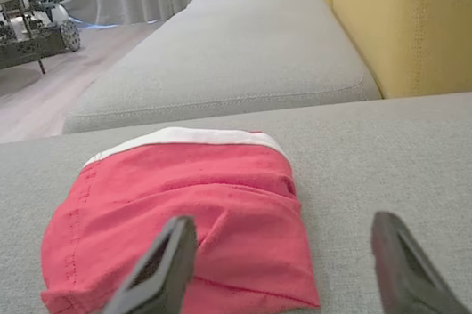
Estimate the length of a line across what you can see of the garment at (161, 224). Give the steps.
True size ≈ 15.7 cm
Opposite edges: (47, 227), (301, 221)
Size in the image = √((301 − 47)² + (227 − 221)²) = 254 px
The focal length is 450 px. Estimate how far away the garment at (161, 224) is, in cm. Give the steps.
Depth = focal length × true size ÷ size in the image = 450 × 15.7 ÷ 254 = 27.8 cm
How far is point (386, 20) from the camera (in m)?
0.708
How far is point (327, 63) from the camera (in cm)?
79.8
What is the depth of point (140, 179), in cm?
29.8
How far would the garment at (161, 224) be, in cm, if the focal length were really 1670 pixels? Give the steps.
Depth = focal length × true size ÷ size in the image = 1670 × 15.7 ÷ 254 = 103.2 cm
